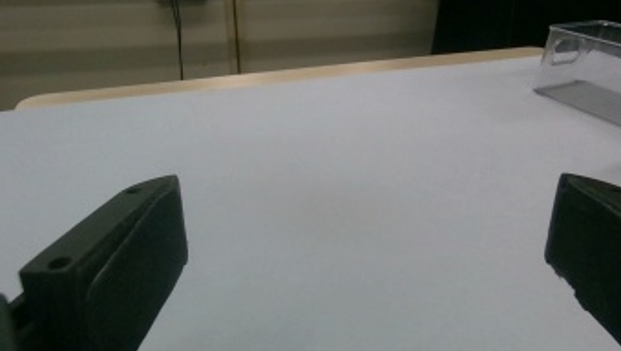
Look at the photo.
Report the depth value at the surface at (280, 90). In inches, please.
16.9 inches

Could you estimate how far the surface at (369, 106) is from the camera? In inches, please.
15.8 inches

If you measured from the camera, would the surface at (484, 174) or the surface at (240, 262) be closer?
the surface at (240, 262)

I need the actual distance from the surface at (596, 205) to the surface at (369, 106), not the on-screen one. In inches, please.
13.1 inches

